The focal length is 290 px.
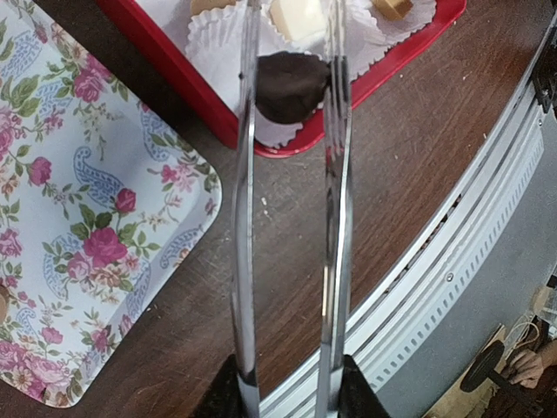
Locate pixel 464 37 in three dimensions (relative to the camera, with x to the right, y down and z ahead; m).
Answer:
(0.171, -0.172, 0.209)

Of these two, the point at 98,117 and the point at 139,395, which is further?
the point at 139,395

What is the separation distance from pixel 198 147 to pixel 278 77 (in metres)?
0.088

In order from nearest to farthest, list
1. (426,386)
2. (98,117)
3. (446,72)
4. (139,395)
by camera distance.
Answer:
(98,117), (139,395), (446,72), (426,386)

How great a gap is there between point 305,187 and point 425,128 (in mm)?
118

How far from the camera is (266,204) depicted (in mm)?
179

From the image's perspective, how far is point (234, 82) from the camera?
0.140m

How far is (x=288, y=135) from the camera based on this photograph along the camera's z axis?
0.142m

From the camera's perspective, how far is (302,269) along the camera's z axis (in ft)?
0.663

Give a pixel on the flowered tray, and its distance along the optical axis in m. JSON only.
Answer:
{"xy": [88, 219], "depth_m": 0.136}

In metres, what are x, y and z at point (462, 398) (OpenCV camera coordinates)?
(0.342, 0.349, 0.421)

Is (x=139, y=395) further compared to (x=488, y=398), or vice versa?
(x=488, y=398)

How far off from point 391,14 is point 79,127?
0.204 meters

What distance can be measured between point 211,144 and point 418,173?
0.164m

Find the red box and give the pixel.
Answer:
[166, 70]

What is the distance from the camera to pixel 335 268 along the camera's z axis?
0.215 feet

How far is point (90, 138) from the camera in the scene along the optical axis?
12.7 cm

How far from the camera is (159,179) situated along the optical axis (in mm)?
148

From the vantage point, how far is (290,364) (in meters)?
0.224

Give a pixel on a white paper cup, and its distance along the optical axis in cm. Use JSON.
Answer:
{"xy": [218, 61], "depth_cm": 13.0}
